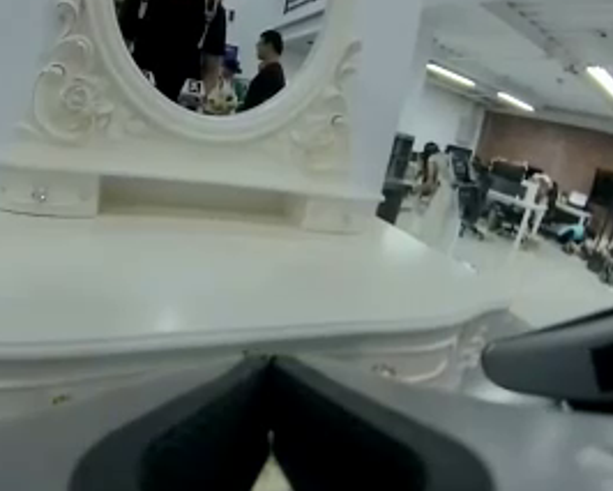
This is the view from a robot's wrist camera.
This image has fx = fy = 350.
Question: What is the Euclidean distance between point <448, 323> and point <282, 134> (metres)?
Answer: 0.479 m

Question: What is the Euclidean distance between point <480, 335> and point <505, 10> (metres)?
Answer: 3.662 m

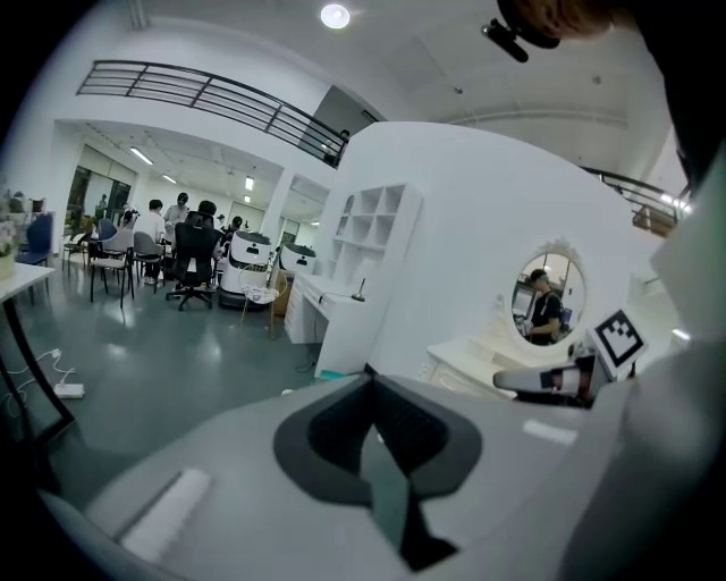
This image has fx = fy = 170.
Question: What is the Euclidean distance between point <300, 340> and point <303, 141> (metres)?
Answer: 3.392 m

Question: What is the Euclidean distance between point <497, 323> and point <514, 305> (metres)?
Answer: 0.155 m

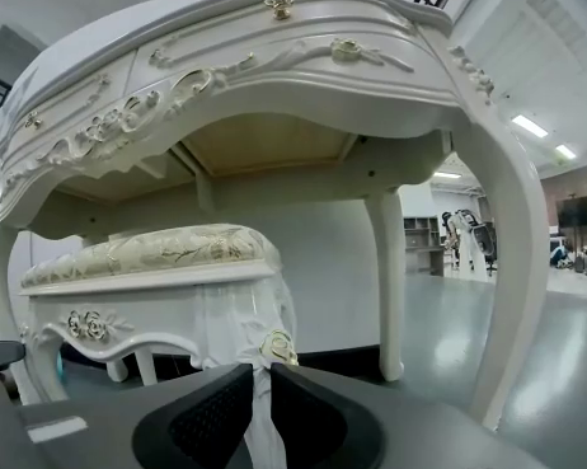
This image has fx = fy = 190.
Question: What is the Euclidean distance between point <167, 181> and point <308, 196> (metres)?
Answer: 0.356 m

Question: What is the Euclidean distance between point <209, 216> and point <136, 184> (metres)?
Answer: 0.210 m

